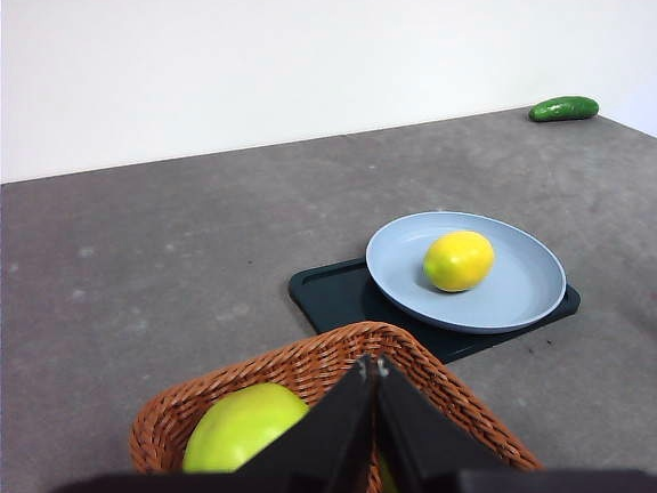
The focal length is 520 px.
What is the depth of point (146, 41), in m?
0.654
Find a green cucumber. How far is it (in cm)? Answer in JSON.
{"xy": [565, 107], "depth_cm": 100.0}
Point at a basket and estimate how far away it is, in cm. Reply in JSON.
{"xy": [422, 376], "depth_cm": 36.5}
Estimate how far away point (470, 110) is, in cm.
98.8
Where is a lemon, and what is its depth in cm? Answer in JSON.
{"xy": [459, 261], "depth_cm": 49.3}
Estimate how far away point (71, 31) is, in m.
0.608
